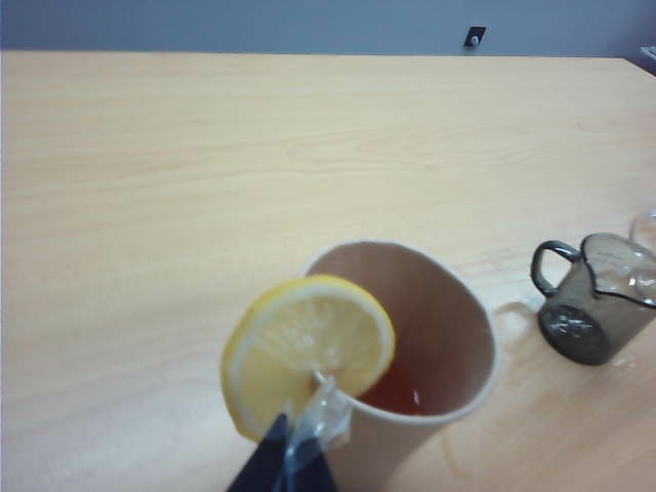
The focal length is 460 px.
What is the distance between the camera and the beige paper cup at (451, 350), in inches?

7.1

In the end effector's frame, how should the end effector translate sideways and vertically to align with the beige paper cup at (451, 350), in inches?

right 2.1, down 1.7

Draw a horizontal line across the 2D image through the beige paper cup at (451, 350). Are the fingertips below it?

yes

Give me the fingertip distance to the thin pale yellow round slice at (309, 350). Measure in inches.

1.7

